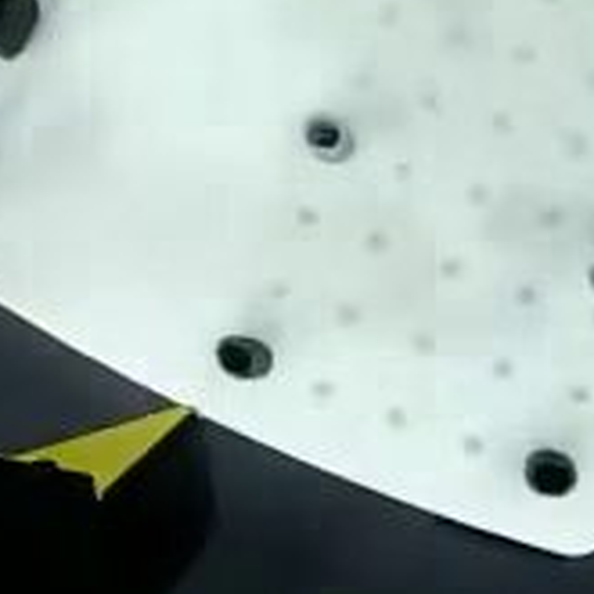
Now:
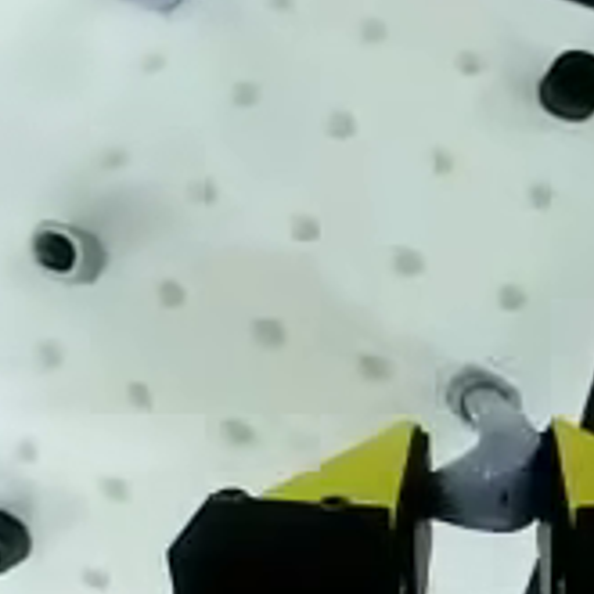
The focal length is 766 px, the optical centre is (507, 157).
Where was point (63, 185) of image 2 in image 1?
[323, 97]
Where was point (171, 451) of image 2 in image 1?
[396, 284]
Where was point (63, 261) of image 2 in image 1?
[329, 142]
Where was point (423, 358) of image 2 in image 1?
[587, 210]
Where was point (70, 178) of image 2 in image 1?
[328, 92]
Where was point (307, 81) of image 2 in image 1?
[503, 25]
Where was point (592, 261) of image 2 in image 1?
out of view
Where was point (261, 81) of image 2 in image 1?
[468, 27]
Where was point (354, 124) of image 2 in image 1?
[535, 54]
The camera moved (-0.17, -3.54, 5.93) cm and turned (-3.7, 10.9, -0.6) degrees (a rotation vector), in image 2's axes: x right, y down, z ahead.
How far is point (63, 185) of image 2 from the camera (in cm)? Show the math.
Match in image 1: (323, 97)
Lens distortion: too large to triangulate
Depth ≈ 13.0 cm
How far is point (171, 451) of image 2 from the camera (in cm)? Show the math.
Match in image 1: (396, 284)
Lens distortion: too large to triangulate
Depth ≈ 12.4 cm
